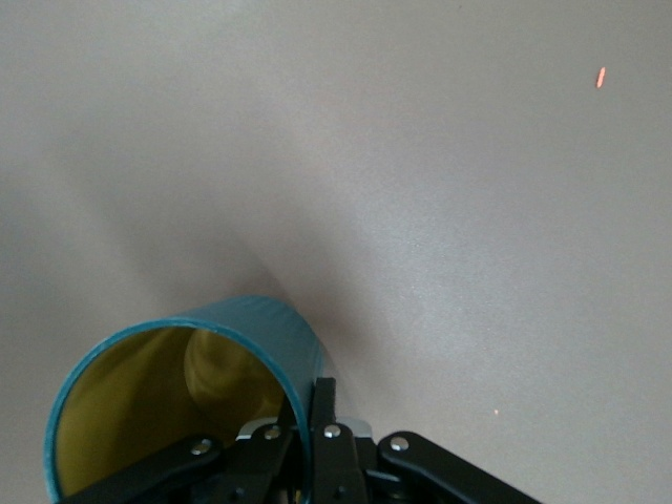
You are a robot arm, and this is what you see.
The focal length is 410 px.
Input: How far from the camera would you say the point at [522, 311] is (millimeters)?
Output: Looks like 225 millimeters.
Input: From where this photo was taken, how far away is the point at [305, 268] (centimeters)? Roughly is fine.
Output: The point at [305, 268] sits about 23 centimeters away.
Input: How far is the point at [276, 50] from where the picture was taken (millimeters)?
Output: It's 227 millimeters away.
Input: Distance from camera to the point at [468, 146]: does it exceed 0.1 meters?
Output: Yes
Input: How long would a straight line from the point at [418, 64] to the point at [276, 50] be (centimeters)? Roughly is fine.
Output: Just about 8 centimeters.
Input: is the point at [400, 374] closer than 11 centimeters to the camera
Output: No
